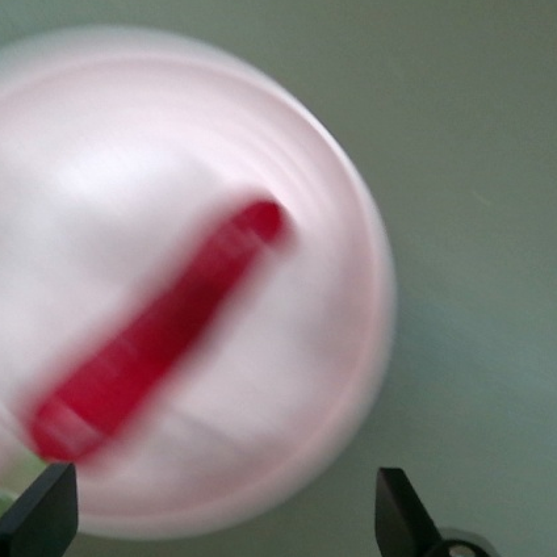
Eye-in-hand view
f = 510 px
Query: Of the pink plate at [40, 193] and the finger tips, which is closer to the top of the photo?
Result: the pink plate at [40, 193]
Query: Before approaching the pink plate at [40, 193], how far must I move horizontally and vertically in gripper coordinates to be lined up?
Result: left 7.8 centimetres, up 10.3 centimetres
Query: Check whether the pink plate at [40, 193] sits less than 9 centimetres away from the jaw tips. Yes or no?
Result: no
